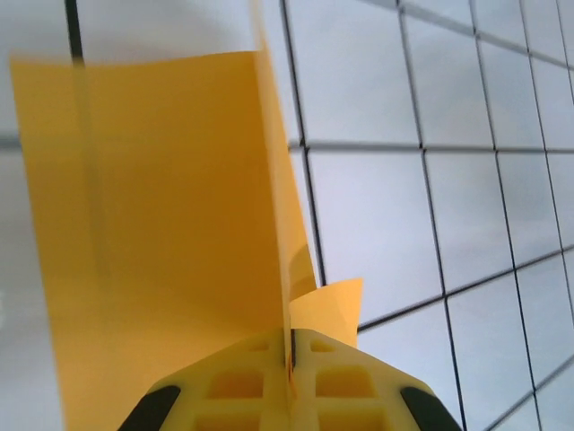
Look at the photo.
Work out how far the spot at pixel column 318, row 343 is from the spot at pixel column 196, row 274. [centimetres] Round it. approx. 8cm
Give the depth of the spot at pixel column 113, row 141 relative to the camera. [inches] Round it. approx. 5in
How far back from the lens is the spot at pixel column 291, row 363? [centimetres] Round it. approx. 7cm
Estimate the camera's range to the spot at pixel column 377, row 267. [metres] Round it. approx. 0.20m
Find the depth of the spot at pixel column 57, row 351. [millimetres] approx. 119mm
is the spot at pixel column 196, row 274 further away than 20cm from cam nope
